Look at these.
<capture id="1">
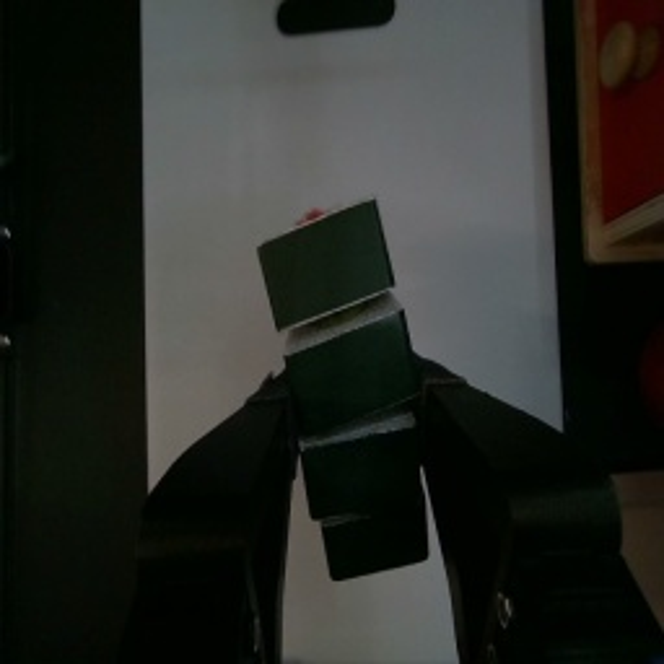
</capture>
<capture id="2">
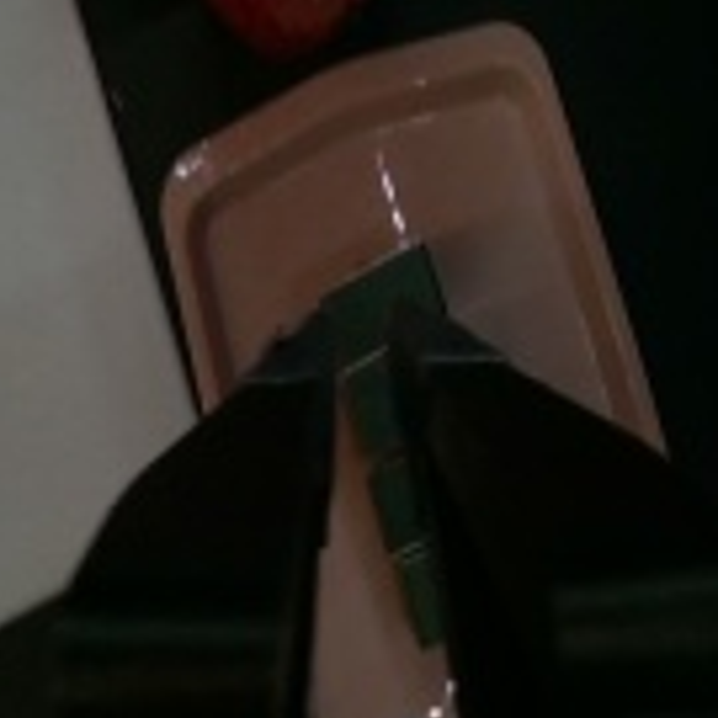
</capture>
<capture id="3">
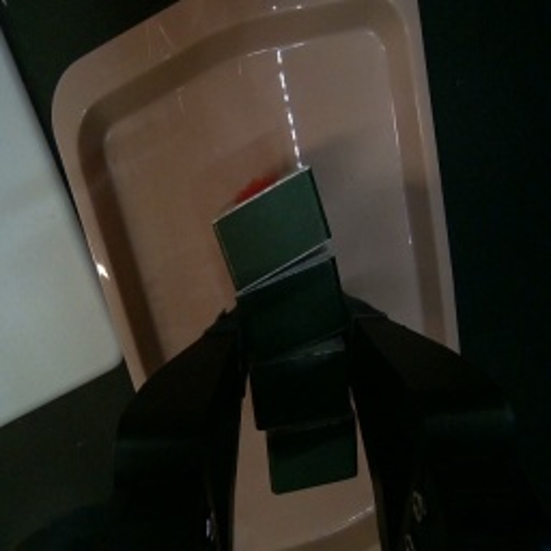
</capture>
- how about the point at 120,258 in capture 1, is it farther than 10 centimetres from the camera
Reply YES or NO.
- YES.
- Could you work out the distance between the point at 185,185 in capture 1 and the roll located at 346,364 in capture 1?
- About 20.0 centimetres.
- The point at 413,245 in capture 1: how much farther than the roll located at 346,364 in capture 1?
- About 15.0 centimetres.
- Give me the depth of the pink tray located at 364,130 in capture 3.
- About 15.5 centimetres.
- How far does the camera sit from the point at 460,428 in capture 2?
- About 10.1 centimetres.
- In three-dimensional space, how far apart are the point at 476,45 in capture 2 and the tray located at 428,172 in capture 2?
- About 3.9 centimetres.
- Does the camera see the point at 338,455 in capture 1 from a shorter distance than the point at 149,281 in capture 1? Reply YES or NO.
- YES.
